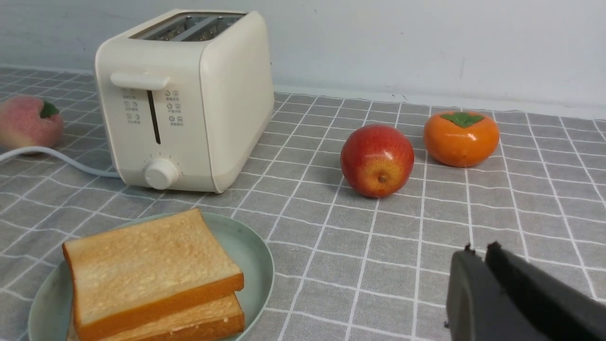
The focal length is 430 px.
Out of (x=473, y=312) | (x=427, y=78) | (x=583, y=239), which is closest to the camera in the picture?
(x=473, y=312)

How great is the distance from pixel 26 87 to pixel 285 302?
2.423 feet

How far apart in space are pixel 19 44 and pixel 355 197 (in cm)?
87.8

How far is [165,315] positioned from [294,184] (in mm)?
239

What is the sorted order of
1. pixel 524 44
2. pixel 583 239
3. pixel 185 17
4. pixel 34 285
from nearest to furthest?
pixel 34 285 → pixel 583 239 → pixel 185 17 → pixel 524 44

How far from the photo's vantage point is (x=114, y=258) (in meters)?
0.34

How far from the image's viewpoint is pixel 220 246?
359mm

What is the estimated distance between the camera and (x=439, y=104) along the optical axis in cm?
72.6

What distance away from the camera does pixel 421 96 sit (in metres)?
0.74

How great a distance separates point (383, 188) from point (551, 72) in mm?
410

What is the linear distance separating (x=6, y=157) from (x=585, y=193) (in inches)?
27.39

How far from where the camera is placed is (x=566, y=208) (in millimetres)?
467

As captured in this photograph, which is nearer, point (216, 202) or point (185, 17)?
point (216, 202)

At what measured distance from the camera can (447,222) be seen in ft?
1.47

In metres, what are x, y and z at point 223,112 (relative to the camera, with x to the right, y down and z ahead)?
(-0.089, -0.066, 0.428)

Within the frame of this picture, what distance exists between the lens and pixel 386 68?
0.74 metres

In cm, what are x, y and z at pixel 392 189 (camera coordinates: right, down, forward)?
(8.6, 1.2, 46.0)

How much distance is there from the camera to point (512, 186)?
1.652ft

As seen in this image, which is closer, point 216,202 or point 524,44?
point 216,202

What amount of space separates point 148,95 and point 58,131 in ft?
0.82

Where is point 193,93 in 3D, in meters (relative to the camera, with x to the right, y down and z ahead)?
(-0.112, -0.080, 0.405)

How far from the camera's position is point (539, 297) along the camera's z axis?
87 millimetres

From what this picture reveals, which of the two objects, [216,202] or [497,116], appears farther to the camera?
[497,116]
